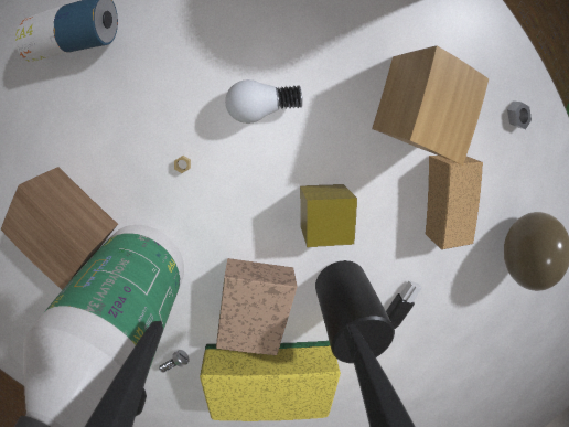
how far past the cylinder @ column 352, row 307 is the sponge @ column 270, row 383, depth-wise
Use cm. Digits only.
4.2

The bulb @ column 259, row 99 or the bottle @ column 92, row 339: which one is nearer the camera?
bottle

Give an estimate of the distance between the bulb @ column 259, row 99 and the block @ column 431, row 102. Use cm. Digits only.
8.8

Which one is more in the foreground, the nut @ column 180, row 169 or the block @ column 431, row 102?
block

